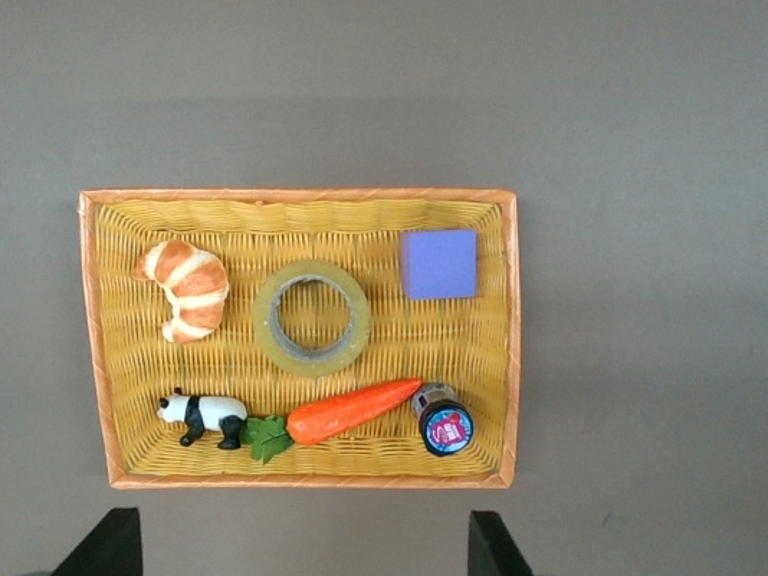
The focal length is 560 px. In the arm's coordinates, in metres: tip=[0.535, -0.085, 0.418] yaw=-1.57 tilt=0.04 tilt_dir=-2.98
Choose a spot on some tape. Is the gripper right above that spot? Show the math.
Tape: at (309, 316)
Where the gripper would land: (327, 346)
Error right in the image: about -0.018 m
Error up in the image: about 0.029 m
Image right, in the arm's axes = (cos(yaw), sin(yaw)) = (cos(-1.57), sin(-1.57)) = (0.001, -1.000)
Image up, in the arm's axes = (-sin(yaw), cos(yaw)) = (1.000, 0.001)
Move = error right * image right + error up * image up = -0.018 * (0.001, -1.000) + 0.029 * (1.000, 0.001) = (0.029, 0.018) m
Target = tip + move = (0.535, -0.085) + (0.029, 0.018) = (0.564, -0.067) m
Distance to move = sqrt(0.029^2 + 0.018^2) = 0.034 m
Lined up (within 0.02 m)? 0.034 >= 0.02, so no
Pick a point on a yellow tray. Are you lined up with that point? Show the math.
Yellow tray: at (301, 481)
Where the gripper would land: (327, 346)
Error right in the image: about -0.028 m
Error up in the image: about -0.126 m
Image right, in the arm's axes = (cos(yaw), sin(yaw)) = (cos(-1.57), sin(-1.57)) = (0.001, -1.000)
Image up, in the arm's axes = (-sin(yaw), cos(yaw)) = (1.000, 0.001)
Move = error right * image right + error up * image up = -0.028 * (0.001, -1.000) + (-0.126) * (1.000, 0.001) = (-0.126, 0.028) m
Target = tip + move = (0.535, -0.085) + (-0.126, 0.028) = (0.409, -0.057) m
Distance to move = sqrt((-0.126)^2 + 0.028^2) = 0.129 m
Lined up (within 0.02 m)? 0.129 >= 0.02, so no
